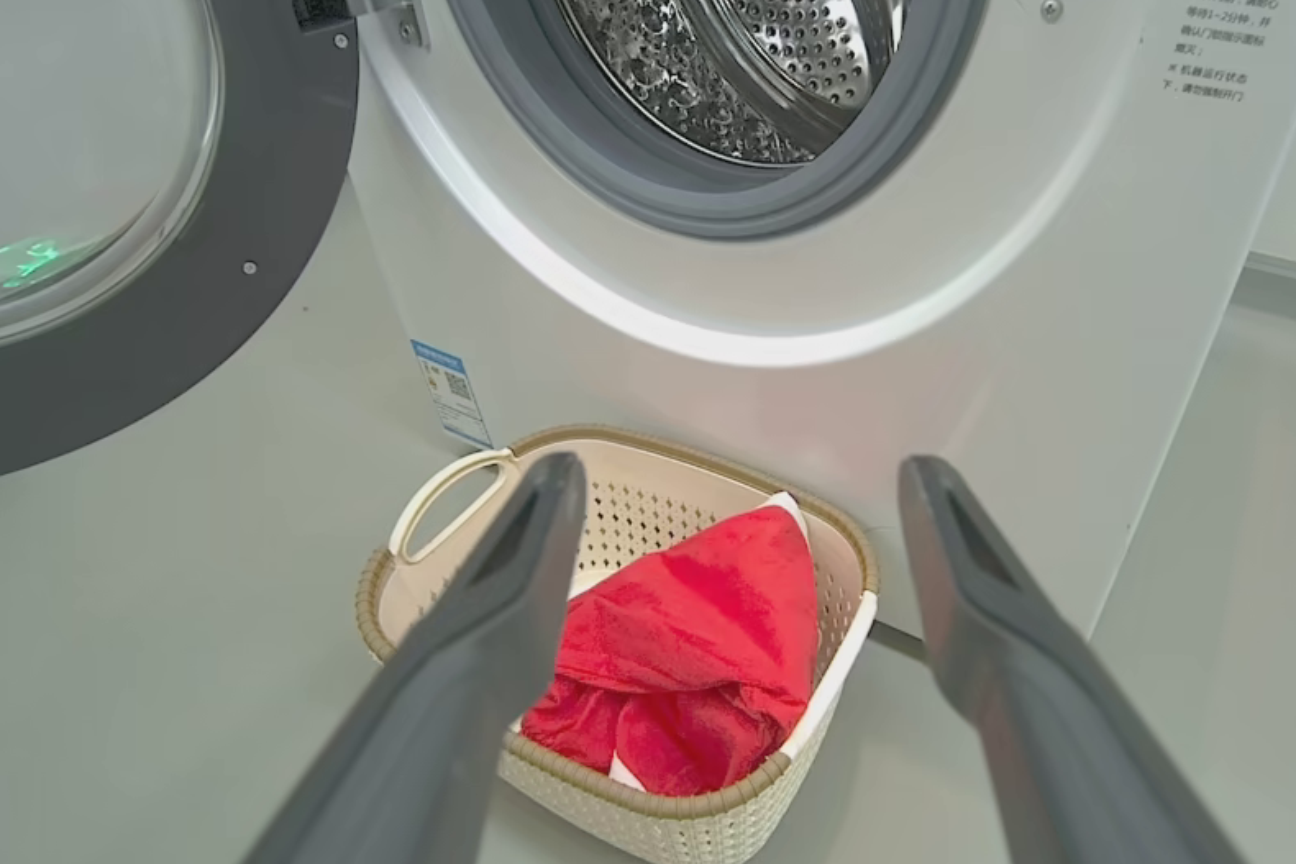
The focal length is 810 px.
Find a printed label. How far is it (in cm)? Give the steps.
Pixel: (1232, 5)
Opposite edges: (1182, 23), (1266, 43)
Span in the image = sqrt((1266 - 1182)^2 + (43 - 23)^2) = 86 px
Real span: about 2.9 cm
Distance from the camera = focal length * real span / span in the image = 810 * 2.9 / 86 = 27.3 cm
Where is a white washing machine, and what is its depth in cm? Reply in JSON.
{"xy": [576, 22], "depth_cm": 46.5}
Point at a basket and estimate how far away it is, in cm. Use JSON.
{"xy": [665, 489], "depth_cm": 55.0}
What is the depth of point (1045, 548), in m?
0.448
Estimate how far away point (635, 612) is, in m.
0.444
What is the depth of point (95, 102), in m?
0.353
